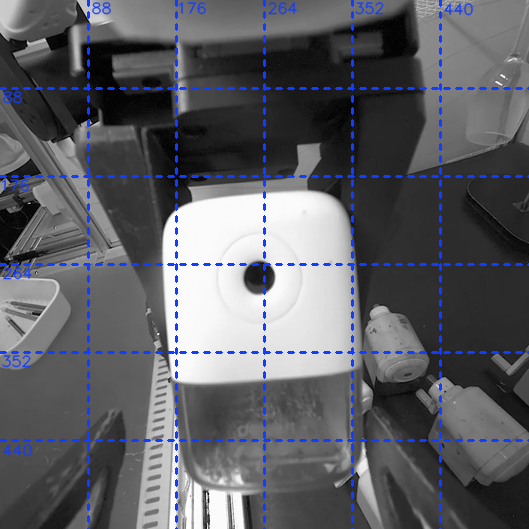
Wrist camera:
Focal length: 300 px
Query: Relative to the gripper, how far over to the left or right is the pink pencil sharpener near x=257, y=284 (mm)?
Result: Something like 4 mm right.
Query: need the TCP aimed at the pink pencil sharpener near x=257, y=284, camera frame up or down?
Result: Shift up.
